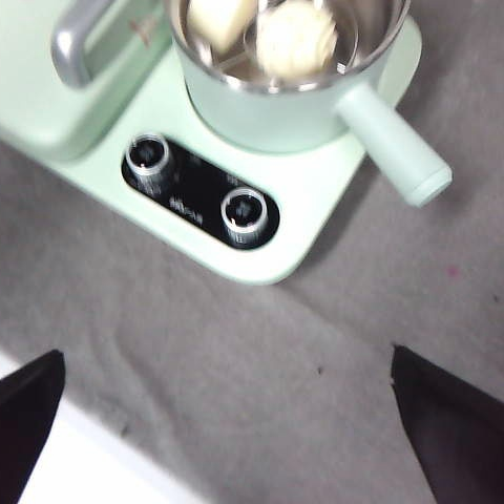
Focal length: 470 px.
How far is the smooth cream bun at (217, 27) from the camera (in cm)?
33.6
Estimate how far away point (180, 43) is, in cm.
30.0
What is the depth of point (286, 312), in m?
0.39
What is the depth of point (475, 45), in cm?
44.4
